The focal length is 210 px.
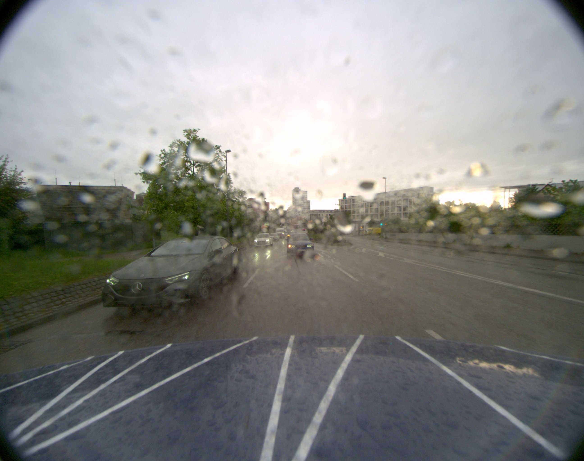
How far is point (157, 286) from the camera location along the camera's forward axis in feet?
13.0

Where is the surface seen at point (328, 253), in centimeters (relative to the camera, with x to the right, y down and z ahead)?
(258, 149, 1497)

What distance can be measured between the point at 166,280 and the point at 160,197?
2489 centimetres

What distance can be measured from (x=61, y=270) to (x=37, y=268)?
1.61 feet

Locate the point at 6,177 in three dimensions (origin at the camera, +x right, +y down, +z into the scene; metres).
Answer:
(-19.85, -3.84, 14.22)

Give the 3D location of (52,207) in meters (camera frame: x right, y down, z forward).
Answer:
(-24.50, -2.56, 20.86)

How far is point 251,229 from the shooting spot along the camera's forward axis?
123 feet

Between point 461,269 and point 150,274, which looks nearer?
point 150,274

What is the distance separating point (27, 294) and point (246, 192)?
24574 millimetres

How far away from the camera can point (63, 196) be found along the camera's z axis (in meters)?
21.1

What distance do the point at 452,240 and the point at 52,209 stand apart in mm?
39687

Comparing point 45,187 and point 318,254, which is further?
point 45,187

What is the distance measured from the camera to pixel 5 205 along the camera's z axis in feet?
42.9

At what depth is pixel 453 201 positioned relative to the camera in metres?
66.7

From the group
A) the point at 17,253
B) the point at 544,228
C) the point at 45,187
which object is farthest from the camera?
the point at 45,187

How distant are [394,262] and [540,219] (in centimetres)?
1221

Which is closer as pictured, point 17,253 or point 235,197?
point 17,253

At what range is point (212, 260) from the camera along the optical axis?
5.46 metres

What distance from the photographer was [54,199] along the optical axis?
20893mm

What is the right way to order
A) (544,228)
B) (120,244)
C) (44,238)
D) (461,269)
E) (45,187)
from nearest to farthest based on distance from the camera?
(461,269) < (544,228) < (44,238) < (45,187) < (120,244)

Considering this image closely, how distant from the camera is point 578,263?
900cm

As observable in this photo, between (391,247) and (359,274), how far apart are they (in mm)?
13019

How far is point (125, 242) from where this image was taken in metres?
27.6
